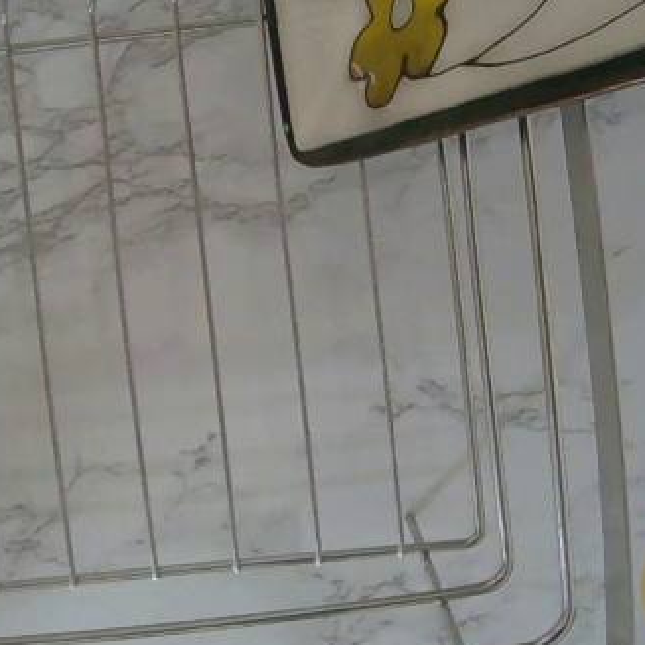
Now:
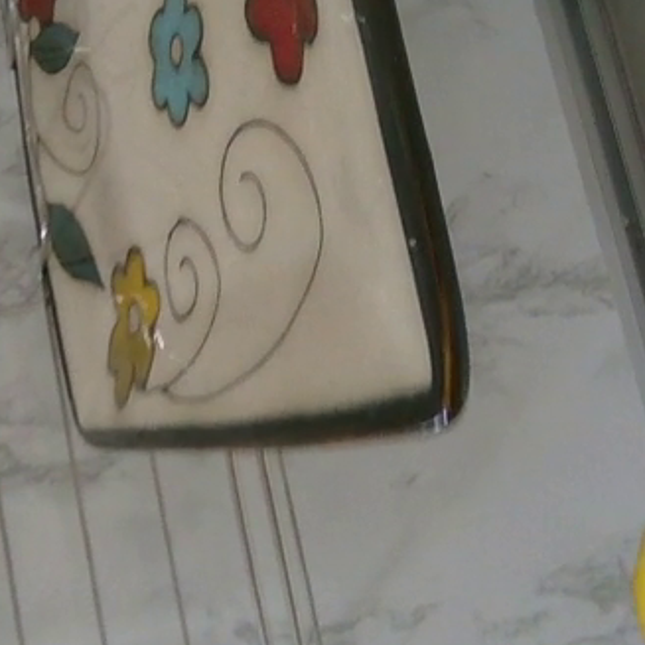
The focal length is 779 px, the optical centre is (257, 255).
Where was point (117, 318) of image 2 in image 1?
[369, 19]
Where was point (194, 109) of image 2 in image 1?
out of view
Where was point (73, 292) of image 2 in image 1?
[304, 2]
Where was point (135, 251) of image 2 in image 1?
out of view
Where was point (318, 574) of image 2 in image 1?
[510, 338]
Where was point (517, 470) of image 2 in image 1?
out of view
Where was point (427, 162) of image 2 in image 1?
moved
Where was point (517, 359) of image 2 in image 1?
out of view
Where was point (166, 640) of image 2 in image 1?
[348, 388]
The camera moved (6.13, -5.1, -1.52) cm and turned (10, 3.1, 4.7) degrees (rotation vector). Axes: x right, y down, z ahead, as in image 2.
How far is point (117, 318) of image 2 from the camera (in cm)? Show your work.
Match in image 1: (369, 19)
Lens distortion: small
Without the rotation = (369, 19) rotated by (-10, -3.1, -4.7) degrees = (310, 156)
Disparity in x = 310 − 117 = 193 px
Pixels from centre = 310 − 257 = 53 px
Depth = (focal length × move right − pixels from centre × move ahead) / disparity = (779 × 6.13 − 53 × (-1.52)) / 193 = (4775.27 − (-80.56)) / 193 = 4855.83 / 193 = 25.2 cm
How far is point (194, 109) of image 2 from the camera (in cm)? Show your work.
Match in image 1: out of view, so can't triangulate
Depth by eye ≈ 18.7 cm
